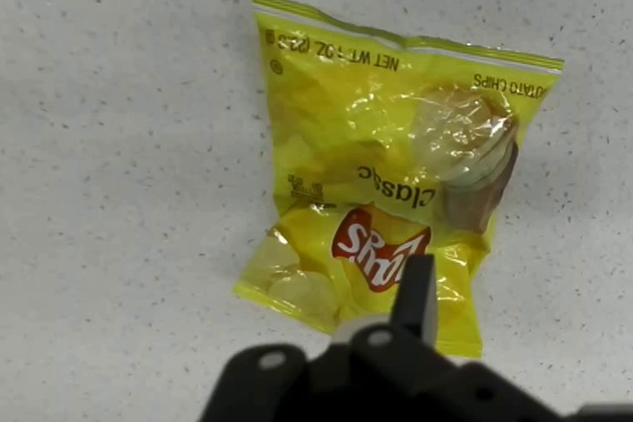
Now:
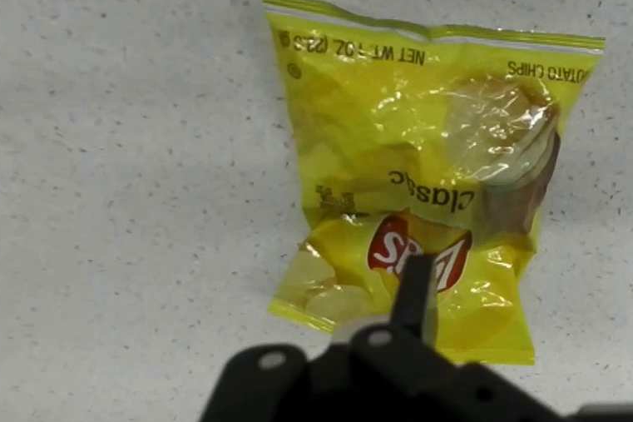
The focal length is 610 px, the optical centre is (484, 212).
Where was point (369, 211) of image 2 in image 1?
[336, 202]
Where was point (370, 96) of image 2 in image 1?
[345, 95]
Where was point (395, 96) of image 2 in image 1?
[368, 97]
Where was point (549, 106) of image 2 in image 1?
[509, 118]
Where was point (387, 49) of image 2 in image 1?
[364, 54]
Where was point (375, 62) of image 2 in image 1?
[352, 65]
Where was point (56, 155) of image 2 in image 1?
[38, 128]
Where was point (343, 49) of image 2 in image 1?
[324, 51]
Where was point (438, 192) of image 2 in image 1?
[402, 188]
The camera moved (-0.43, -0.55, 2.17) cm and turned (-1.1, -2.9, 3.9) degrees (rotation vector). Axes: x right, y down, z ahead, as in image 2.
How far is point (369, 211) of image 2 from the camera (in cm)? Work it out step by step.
Match in image 1: (336, 202)
Lens distortion: small
Without the rotation = (336, 202) rotated by (1.1, 2.9, -3.9) degrees = (368, 199)
Parallax in y = 199 - 211 = -12 px
Pixels from centre = 199 - 212 = -13 px
Depth = (focal length * move down - pixels from centre * move ahead) / parallax = (610 * (-0.55) - (-13) * 2.17) / (-12) = (-335.5 - (-28.21)) / (-12) = -307.29 / (-12) = 25.6 cm
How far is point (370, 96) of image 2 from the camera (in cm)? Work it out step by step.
Match in image 1: (345, 95)
Lens distortion: small
Without the rotation = (345, 95) rotated by (1.1, 2.9, -3.9) degrees = (369, 93)
Parallax in y = 93 - 96 = -3 px, too small to triangulate
Depth: about 23.3 cm
